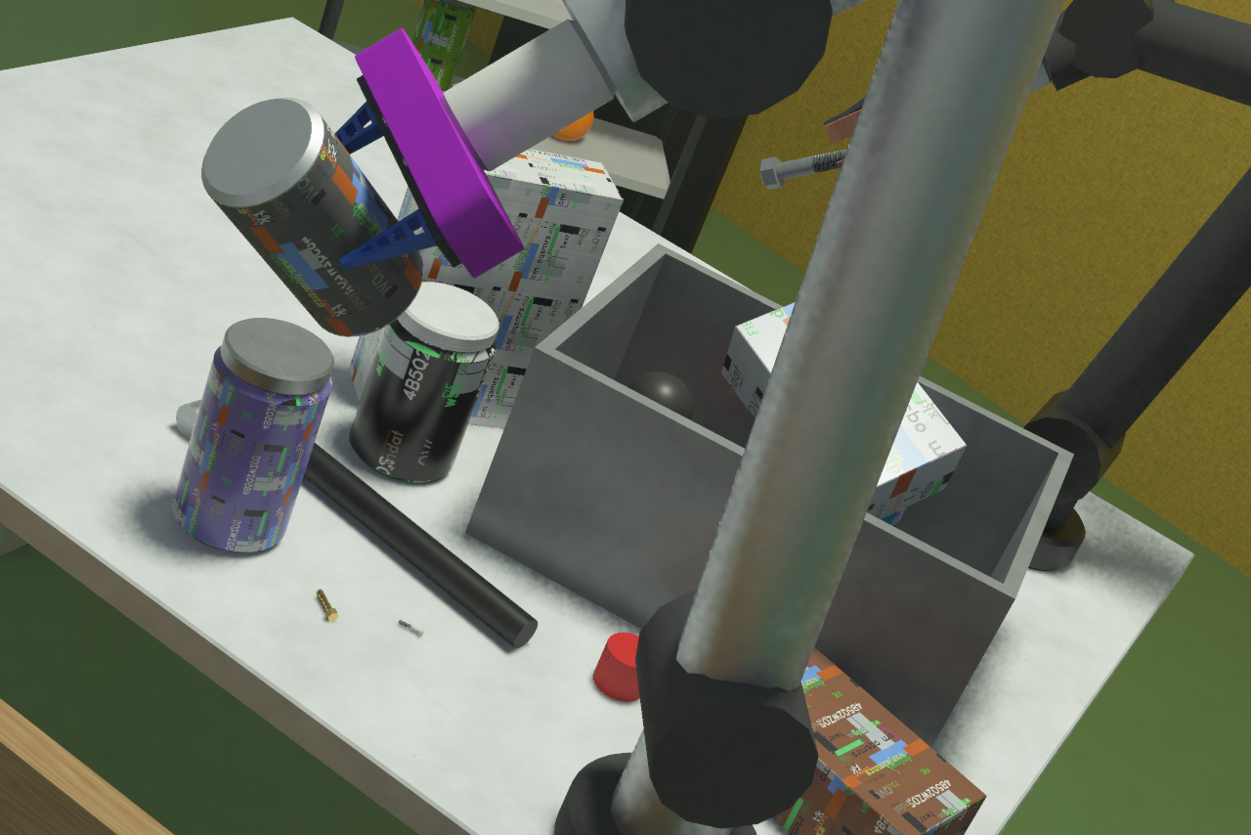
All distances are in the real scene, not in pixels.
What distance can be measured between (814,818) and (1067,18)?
0.750m

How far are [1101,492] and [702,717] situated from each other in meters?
3.080

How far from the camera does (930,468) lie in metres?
1.395

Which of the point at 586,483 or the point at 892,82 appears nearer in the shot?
the point at 892,82

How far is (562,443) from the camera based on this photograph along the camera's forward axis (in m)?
1.398

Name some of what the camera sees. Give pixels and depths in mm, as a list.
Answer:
- can (309, 214): 921 mm
- bolt (797, 167): 1725 mm

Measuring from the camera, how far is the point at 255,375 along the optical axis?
1.266 m

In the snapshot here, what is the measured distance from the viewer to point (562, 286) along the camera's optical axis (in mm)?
1537

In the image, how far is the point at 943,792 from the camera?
4.211 ft

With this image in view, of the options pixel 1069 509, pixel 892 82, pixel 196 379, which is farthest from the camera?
pixel 1069 509

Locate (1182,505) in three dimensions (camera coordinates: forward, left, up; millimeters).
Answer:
(3989, -1155, -184)

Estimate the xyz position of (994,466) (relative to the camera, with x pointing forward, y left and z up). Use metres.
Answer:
(1.554, -0.298, -0.040)

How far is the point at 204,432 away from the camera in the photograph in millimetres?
1300

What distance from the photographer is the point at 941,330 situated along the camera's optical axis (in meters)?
4.257

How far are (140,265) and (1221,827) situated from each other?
220.5 centimetres

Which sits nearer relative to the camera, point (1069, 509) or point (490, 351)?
point (490, 351)

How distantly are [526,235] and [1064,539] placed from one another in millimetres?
570

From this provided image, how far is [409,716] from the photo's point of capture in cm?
126.2
